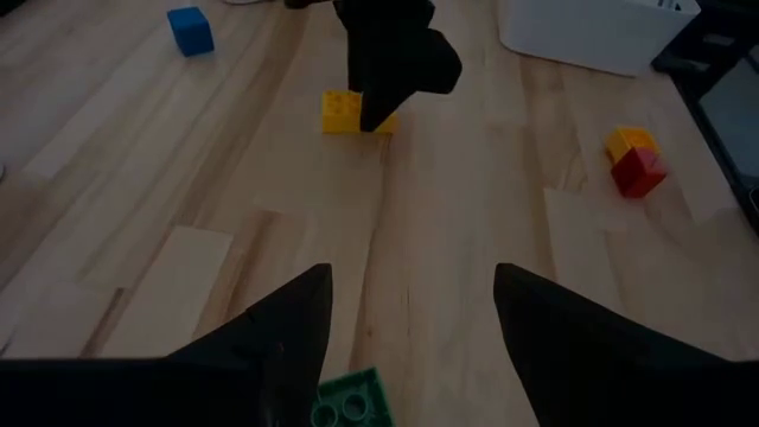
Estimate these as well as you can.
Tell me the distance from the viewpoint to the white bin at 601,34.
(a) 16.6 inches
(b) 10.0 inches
a

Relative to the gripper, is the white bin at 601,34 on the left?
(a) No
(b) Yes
a

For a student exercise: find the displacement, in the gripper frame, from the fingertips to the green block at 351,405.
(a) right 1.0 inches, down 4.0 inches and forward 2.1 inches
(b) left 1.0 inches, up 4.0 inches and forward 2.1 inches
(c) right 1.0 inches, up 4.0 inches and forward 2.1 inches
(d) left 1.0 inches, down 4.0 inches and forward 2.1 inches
d

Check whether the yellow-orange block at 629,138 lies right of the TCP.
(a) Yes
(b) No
a

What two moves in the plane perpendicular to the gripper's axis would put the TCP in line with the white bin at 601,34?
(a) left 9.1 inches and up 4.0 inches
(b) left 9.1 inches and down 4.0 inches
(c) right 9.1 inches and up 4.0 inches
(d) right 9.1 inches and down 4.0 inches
c

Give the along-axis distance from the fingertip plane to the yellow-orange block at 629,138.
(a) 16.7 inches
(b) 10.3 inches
b

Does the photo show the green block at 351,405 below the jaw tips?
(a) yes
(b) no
a

